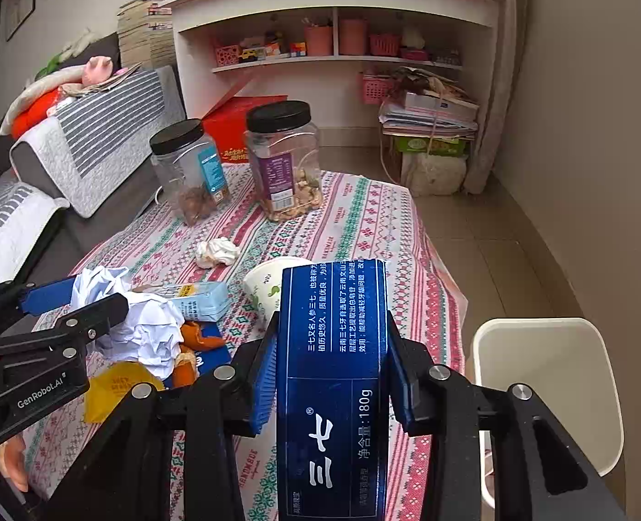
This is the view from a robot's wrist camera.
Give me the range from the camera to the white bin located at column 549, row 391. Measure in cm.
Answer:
About 30.6 cm
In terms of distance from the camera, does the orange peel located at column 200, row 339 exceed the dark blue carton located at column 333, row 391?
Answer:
Yes
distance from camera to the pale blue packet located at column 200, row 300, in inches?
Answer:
About 11.0 in
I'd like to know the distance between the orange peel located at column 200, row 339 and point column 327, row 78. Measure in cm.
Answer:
About 116.8 cm
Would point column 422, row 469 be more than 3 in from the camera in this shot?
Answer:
Yes
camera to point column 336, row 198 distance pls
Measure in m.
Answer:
About 0.465 m
